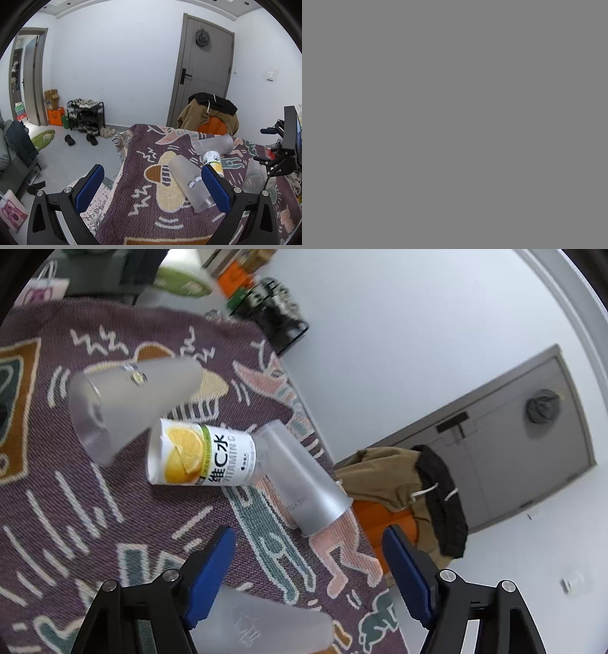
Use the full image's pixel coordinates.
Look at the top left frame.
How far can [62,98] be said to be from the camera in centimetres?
165.5

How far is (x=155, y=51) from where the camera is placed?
1330 millimetres

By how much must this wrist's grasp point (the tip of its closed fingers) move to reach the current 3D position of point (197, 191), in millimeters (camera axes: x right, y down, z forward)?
(90, 86, 63)

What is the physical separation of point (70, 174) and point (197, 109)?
4.872 ft

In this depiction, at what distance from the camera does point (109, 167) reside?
4.018ft

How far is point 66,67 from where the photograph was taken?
138.3 centimetres

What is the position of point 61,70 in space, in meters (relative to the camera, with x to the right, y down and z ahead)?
(-1.625, -1.091, 1.389)

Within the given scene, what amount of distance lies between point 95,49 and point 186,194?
1966mm

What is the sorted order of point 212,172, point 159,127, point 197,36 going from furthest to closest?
1. point 197,36
2. point 159,127
3. point 212,172

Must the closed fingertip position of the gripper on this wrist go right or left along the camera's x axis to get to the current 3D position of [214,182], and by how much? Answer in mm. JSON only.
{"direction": "right", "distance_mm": 52}

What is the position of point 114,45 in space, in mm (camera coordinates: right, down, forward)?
(-533, -1232, 1269)

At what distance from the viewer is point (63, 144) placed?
1372 millimetres

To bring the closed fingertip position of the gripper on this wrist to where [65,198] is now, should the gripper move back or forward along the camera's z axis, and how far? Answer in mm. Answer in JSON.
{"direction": "back", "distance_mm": 79}

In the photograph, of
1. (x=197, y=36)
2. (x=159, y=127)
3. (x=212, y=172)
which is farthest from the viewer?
(x=197, y=36)

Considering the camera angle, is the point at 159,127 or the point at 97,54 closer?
the point at 159,127

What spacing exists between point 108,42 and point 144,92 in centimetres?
98.7

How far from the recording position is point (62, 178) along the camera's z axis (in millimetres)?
909

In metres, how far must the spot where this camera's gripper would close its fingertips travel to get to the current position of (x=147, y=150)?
0.261

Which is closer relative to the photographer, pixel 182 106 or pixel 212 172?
pixel 212 172

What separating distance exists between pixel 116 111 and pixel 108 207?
1738 millimetres

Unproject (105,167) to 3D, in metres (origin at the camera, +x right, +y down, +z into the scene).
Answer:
(-0.529, 0.423, 1.216)

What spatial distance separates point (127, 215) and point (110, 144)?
1503mm

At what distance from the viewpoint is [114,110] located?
1759 millimetres

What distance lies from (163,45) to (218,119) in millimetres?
1205

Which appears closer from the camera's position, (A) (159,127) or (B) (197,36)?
(A) (159,127)

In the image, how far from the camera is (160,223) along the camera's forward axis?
18.0 cm

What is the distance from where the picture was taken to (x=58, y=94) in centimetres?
160.0
